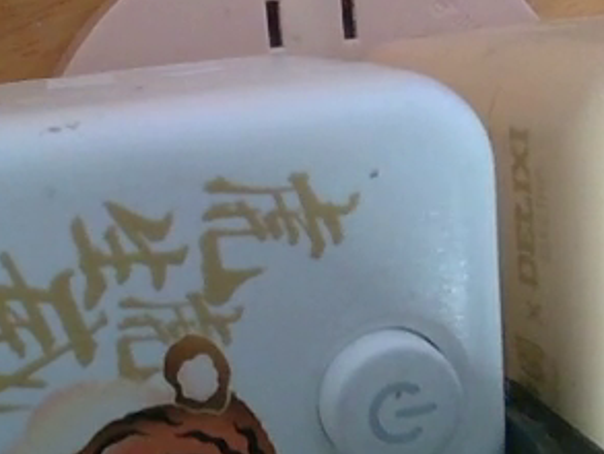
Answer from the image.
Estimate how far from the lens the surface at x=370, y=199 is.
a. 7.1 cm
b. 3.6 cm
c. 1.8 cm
a

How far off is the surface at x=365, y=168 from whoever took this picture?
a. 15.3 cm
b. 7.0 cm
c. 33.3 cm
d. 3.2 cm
b

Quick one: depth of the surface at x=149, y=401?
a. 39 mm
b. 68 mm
b

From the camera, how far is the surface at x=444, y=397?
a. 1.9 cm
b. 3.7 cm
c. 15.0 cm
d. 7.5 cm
d

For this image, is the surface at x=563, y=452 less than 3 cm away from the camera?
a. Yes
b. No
b

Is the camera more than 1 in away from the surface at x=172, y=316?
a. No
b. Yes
b

